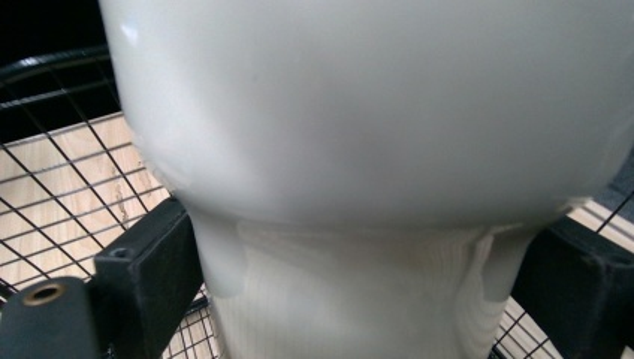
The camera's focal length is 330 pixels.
What's the distance to the tumbler at pixel (359, 298) from the camera position? Answer: approx. 2.4 in
Point (47, 177) — depth? Answer: approx. 12.2 in
What's the camera depth reading for point (422, 293)? Answer: approx. 2.5 in
How far away does point (141, 337) sit from the point where this was shot? Answer: approx. 2.5 in
